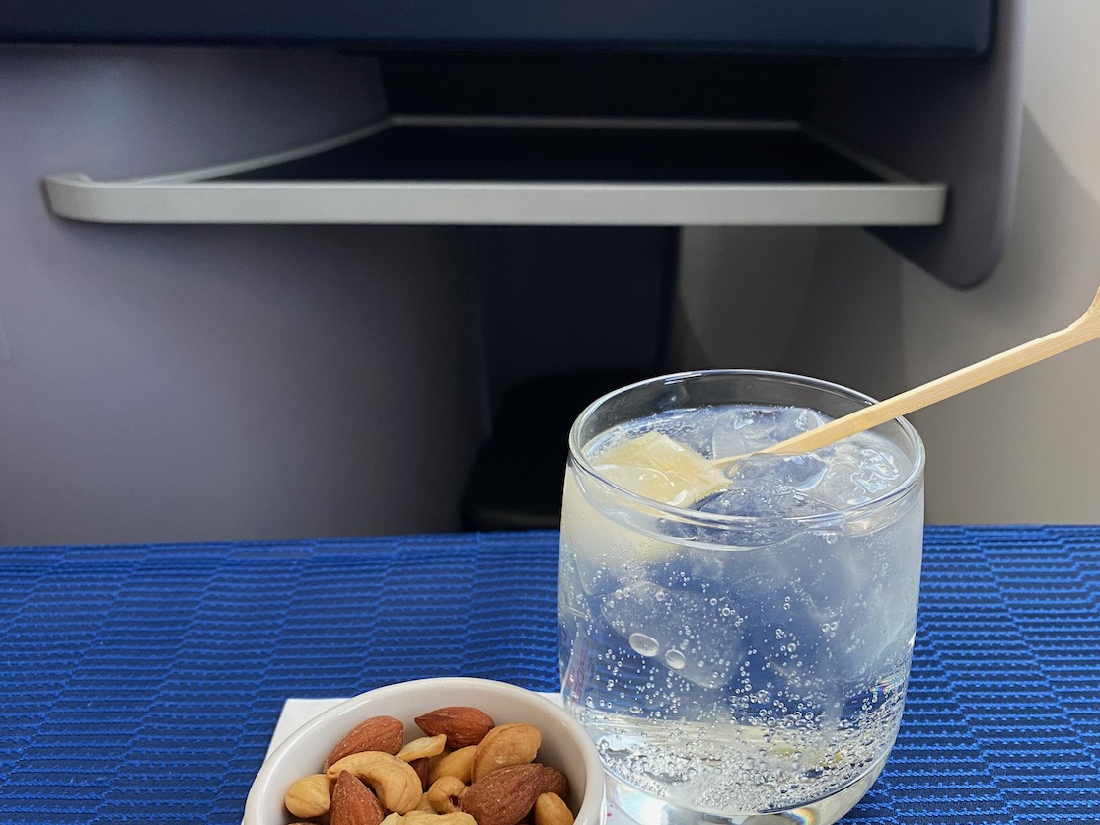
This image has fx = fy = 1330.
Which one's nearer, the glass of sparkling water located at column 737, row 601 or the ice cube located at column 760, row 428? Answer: The glass of sparkling water.
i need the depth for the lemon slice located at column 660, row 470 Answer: 0.314 m.
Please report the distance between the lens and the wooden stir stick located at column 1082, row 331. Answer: 0.282 m.
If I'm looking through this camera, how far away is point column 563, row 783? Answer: 0.286 m.
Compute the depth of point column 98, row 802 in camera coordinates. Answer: 0.329 m.
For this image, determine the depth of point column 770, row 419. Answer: 0.340 m.
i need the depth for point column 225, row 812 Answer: 0.327 m.
